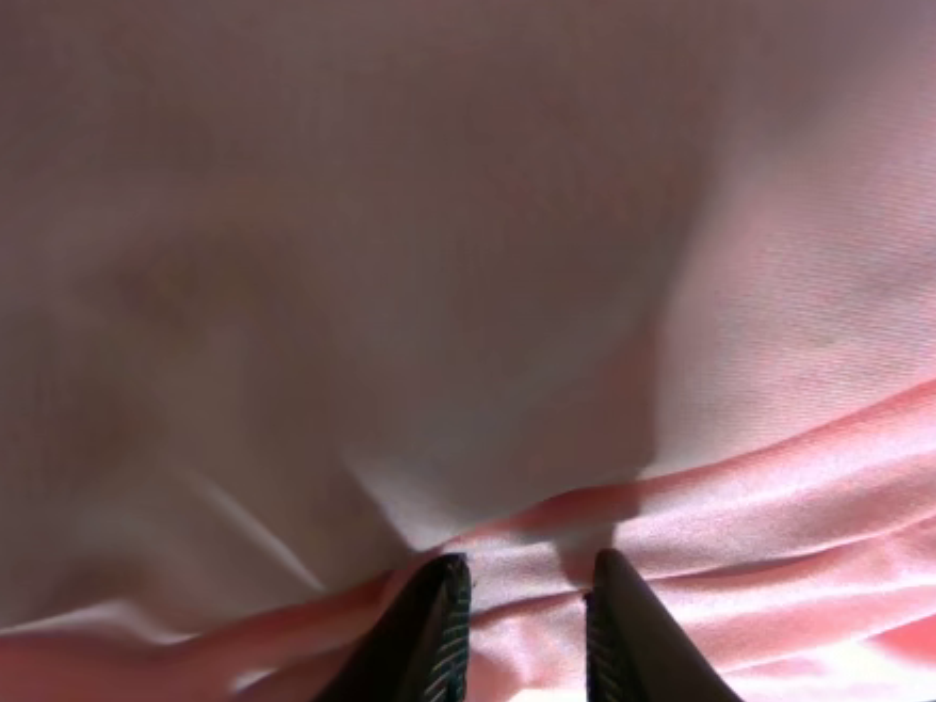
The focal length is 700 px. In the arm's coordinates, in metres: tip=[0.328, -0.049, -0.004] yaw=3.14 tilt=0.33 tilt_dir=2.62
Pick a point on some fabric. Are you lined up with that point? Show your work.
Fabric: at (369, 261)
Spot straight below the gripper: (492, 533)
Gap right in the picture: about -0.012 m
Gap up in the picture: about 0.047 m
Picture right, in the arm's axes = (cos(yaw), sin(yaw)) = (cos(3.14), sin(3.14)) = (-1.000, 0.002)
Picture up, in the arm's axes = (-sin(yaw), cos(yaw)) = (-0.002, -1.000)
Move = gap right * picture right + gap up * picture up = -0.012 * (-1.000, 0.002) + 0.047 * (-0.002, -1.000) = (0.012, -0.047) m
Target = tip + move = (0.328, -0.049) + (0.012, -0.047) = (0.340, -0.096) m
Length of the move = sqrt(0.012^2 + (-0.047)^2) = 0.049 m
Lined up (within 0.02 m)? 0.049 >= 0.02, so no
